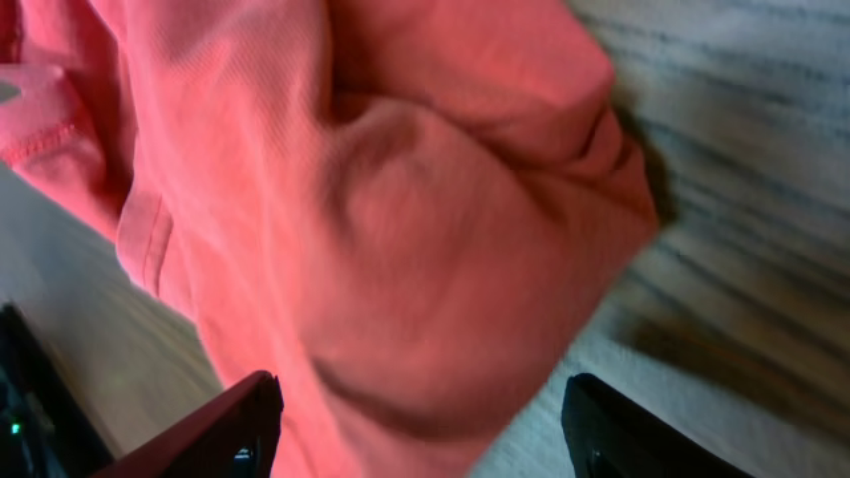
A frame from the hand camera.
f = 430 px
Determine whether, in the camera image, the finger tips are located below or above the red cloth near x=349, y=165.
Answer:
below
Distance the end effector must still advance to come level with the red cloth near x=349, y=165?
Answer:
17 millimeters
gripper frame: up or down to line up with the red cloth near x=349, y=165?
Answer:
up
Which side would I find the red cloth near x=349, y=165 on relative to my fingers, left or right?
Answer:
left
